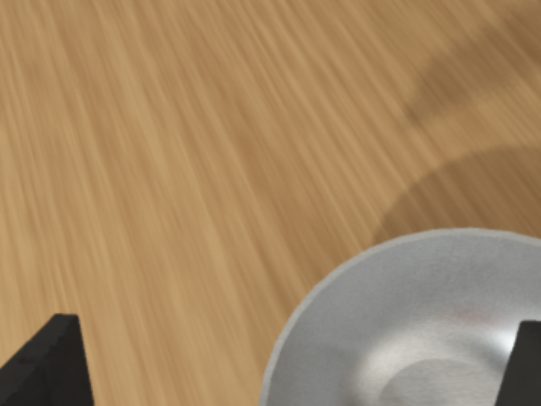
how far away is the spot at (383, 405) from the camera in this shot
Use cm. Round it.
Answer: 19
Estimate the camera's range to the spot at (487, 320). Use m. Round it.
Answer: 0.19
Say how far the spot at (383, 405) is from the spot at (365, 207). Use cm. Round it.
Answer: 10
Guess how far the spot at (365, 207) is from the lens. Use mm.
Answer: 238
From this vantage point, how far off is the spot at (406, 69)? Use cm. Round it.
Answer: 27
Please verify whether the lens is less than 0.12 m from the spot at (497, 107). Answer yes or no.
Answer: no
